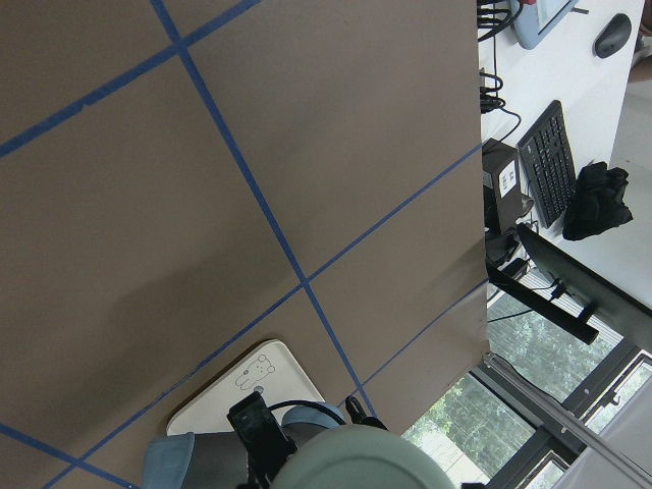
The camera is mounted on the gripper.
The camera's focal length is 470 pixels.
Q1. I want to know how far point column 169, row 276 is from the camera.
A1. 22.7 inches

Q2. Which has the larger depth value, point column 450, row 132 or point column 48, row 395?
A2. point column 450, row 132

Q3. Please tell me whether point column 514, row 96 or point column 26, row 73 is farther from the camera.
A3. point column 514, row 96

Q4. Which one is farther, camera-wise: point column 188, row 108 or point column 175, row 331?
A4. point column 175, row 331

